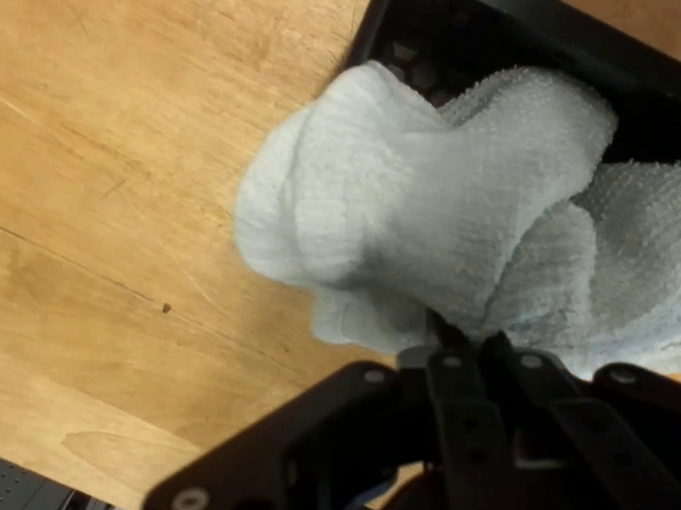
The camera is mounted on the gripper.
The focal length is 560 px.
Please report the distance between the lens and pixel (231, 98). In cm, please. 30.9
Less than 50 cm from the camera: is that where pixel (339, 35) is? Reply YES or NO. YES
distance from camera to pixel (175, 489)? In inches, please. 3.4
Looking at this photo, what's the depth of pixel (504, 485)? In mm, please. 79
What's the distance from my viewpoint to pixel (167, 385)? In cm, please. 35.6
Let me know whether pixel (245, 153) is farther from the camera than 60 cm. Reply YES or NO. NO
